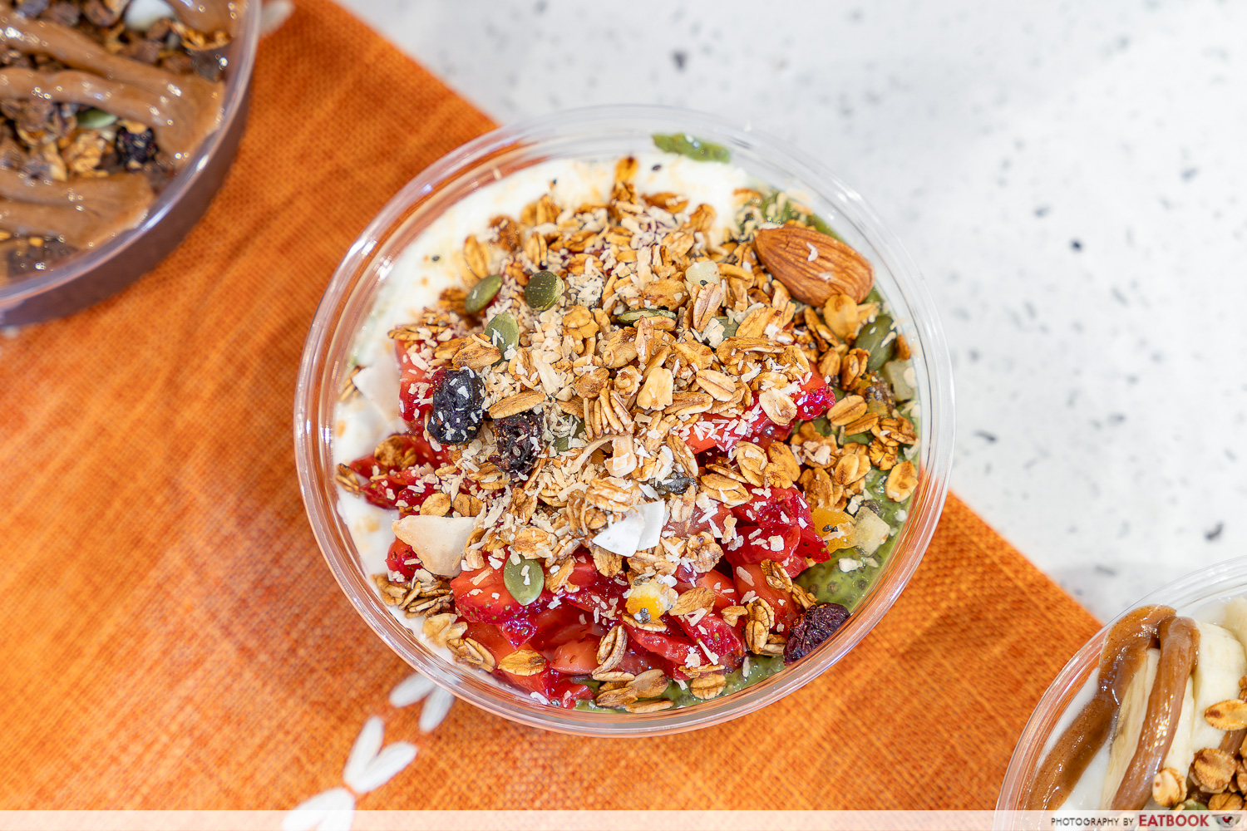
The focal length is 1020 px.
Q1. farther from camera: the clear plastic bowl at x=608, y=146 than the dried blueberry at x=456, y=406?
A1. Yes

Q2. please estimate depth for the whole almond at x=813, y=264
A rough figure will do. Don't use digits.
A2. One hundred ninety millimetres

Q3. At what distance from the camera does the diced strawberry piece at x=506, y=649 appear? A rough figure will do. Don't use digits.
A3. One hundred eighty-three millimetres

Q4. Say the depth of the surface at x=650, y=166. A rough figure will do. Don't use digits.
A4. Two hundred two millimetres

Q5. From the camera, how far is the surface at x=632, y=32? A rough figure will do. Don't use digits.
A5. Two hundred forty-one millimetres

Q6. Is the surface at x=385, y=132 less than 520 millimetres out from the lens?
A6. Yes

Q7. For this image, determine the depth of the surface at x=635, y=64. A rough figure will do. Don't use digits.
A7. Two hundred forty-one millimetres

